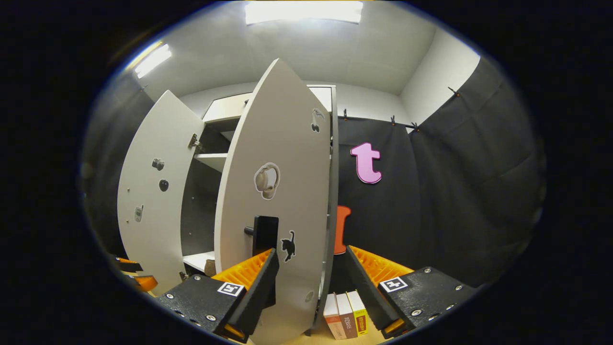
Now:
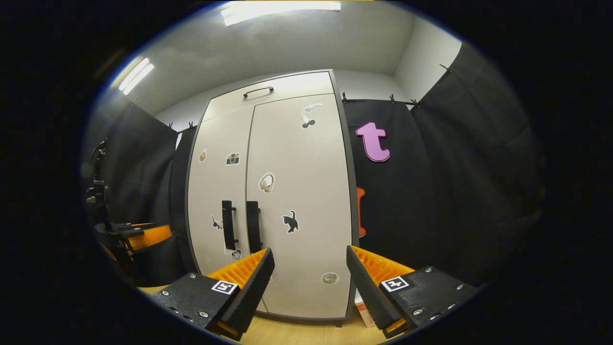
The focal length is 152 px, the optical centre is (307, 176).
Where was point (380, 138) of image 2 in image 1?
[374, 159]
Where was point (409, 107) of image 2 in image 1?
[408, 130]
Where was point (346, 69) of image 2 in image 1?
[352, 85]
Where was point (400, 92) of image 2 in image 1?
[402, 114]
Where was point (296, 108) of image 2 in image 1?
hidden
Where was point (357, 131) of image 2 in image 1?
[352, 150]
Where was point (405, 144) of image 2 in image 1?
[398, 168]
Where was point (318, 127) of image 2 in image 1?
hidden
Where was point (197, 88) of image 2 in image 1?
[206, 86]
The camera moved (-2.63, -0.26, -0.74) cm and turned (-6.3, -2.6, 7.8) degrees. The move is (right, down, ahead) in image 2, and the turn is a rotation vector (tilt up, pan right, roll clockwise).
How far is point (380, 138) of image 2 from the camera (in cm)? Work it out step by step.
In image 1: (374, 159)
Lens distortion: too large to triangulate
Estimated depth ≈ 74.7 cm
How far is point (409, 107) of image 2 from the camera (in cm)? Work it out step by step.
In image 1: (408, 130)
Lens distortion: too large to triangulate
Estimated depth ≈ 77.6 cm
